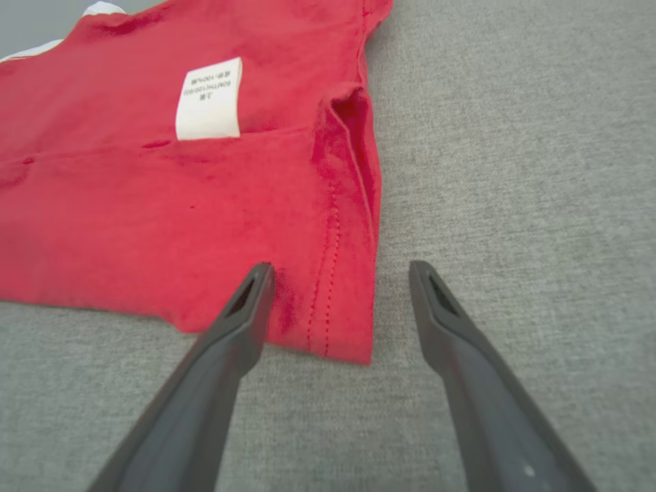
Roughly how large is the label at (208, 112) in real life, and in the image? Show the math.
Real size ~ 3.1 cm
Edge pixels: (207, 138), (210, 65)
Size in the image = sqrt((210 - 207)**2 + (138 - 65)**2) = 73 px
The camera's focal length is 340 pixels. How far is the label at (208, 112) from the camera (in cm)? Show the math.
Distance = focal length * real size / size in the image = 340 * 3.1 / 73 = 14.4 cm
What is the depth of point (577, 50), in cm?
15.0
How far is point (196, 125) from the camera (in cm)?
13.7
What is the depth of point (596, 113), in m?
0.128
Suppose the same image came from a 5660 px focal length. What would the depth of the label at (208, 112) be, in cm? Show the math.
Distance = focal length * real size / size in the image = 5660 * 3.1 / 73 = 240.4 cm
